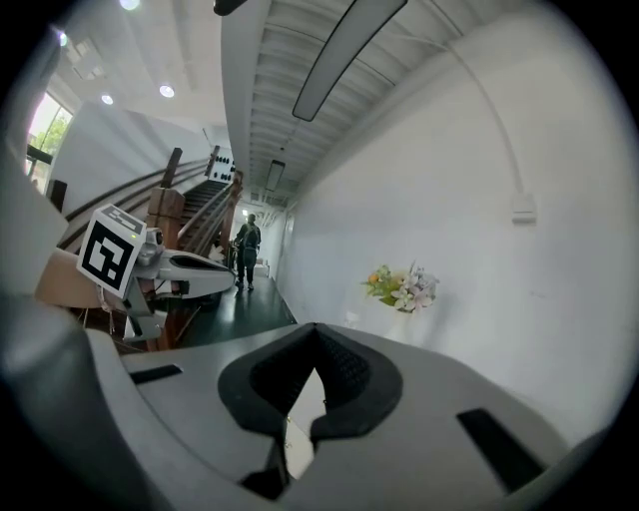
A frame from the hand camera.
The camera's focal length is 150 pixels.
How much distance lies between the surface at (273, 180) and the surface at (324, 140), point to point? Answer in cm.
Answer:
120.0
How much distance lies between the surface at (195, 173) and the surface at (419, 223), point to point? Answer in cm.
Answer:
456.1
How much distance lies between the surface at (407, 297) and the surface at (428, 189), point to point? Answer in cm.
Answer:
61.0
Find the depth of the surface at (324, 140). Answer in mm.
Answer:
1815
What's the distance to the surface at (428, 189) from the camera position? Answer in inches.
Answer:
25.2
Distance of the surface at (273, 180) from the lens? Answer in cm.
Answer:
253.0
